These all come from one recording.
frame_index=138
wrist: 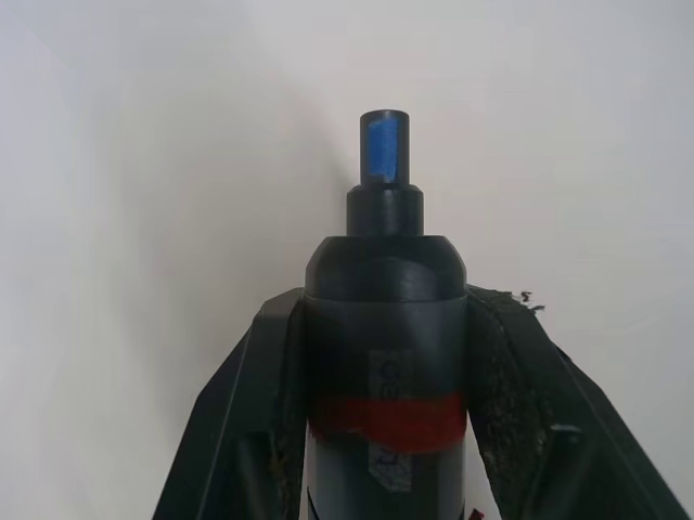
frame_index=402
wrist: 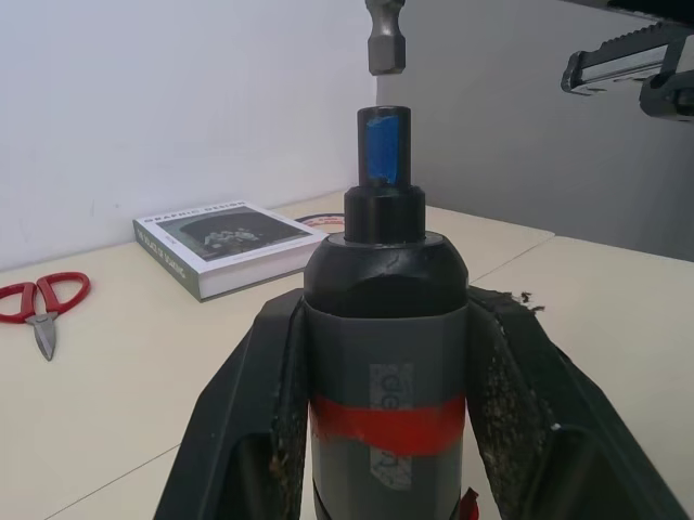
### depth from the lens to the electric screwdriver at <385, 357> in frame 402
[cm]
7.9 cm

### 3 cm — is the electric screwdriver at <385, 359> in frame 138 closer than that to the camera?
no

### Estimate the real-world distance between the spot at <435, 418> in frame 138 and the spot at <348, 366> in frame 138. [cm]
1.8 cm

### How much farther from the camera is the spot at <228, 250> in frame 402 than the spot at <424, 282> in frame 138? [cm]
44.1 cm

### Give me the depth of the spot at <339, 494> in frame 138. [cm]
7.9 cm

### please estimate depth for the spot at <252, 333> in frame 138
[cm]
7.4 cm

